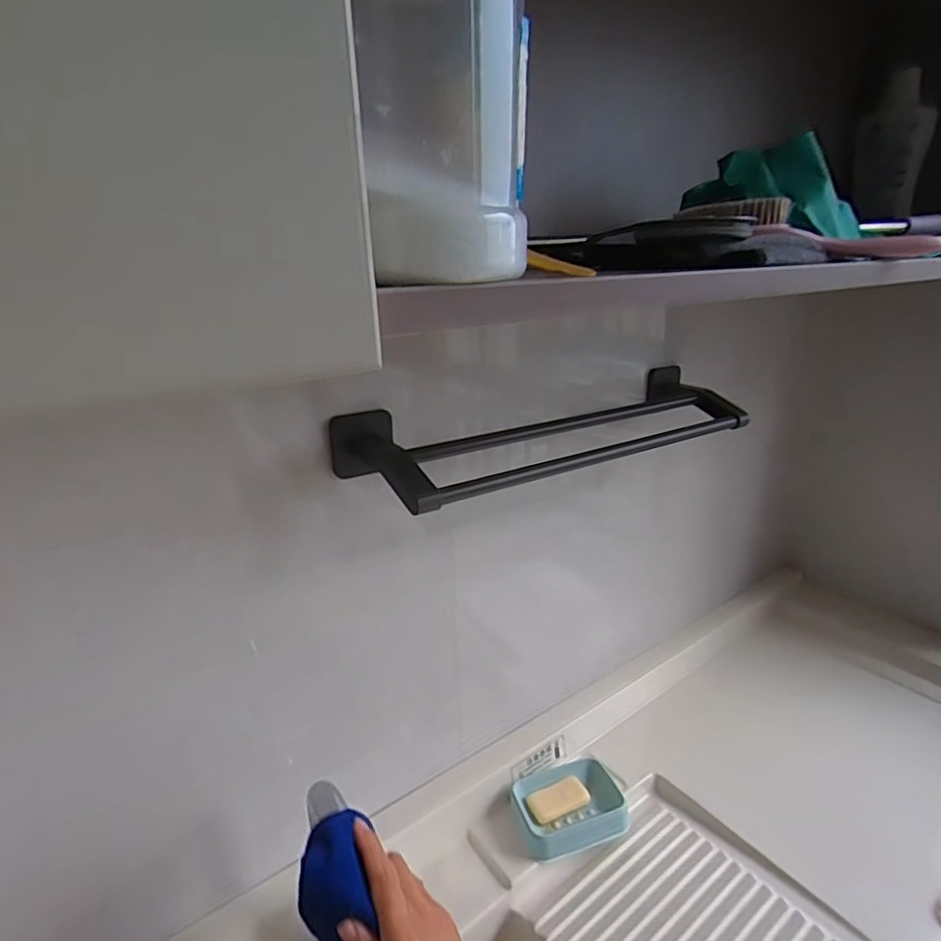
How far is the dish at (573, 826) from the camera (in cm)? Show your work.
Edges: (517, 827), (622, 790)
Actual span ~ 13.3 cm
Span in the image = sqrt((622 - 517)**2 + (827 - 790)**2) = 111 px
Focal length ~ 570 px
Depth = focal length * actual span / span in the image = 570 * 13.3 / 111 = 68.3 cm
